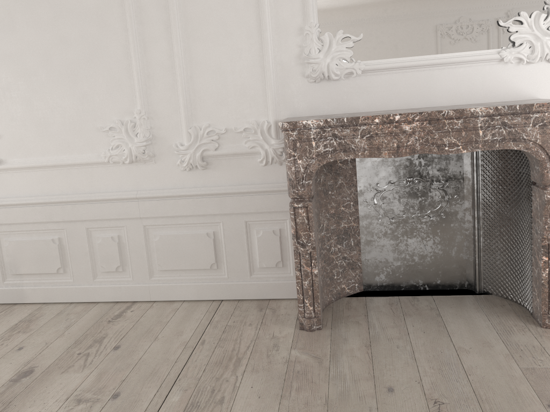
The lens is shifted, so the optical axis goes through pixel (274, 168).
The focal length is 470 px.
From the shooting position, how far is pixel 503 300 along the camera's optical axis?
2.99 meters

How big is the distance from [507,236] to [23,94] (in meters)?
3.35

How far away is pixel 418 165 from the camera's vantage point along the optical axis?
123 inches

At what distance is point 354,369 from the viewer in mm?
2375

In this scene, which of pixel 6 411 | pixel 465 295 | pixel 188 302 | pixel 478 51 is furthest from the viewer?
pixel 188 302

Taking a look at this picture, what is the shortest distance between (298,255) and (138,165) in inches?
51.7

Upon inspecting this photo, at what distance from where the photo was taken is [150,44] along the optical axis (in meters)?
3.14

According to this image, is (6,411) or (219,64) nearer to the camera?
(6,411)

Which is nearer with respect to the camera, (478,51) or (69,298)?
(478,51)

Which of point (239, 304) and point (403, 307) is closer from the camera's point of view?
point (403, 307)

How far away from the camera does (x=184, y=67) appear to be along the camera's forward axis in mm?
3122

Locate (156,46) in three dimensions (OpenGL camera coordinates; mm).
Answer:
(-785, 800, -3133)

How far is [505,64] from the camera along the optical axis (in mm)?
2851

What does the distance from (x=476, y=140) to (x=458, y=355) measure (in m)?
1.11

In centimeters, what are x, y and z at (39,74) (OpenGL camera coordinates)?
(-163, 65, -328)

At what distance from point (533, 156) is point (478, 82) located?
612mm

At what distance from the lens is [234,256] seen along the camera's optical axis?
327 cm

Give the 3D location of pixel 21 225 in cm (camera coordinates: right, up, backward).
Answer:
(-185, -42, -347)

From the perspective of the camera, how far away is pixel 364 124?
2.56m

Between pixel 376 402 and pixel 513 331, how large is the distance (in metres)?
1.01

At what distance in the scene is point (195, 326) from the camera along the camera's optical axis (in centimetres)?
297

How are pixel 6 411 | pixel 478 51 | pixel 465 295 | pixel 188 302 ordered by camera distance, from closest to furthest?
1. pixel 6 411
2. pixel 478 51
3. pixel 465 295
4. pixel 188 302

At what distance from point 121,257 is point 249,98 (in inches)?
58.0
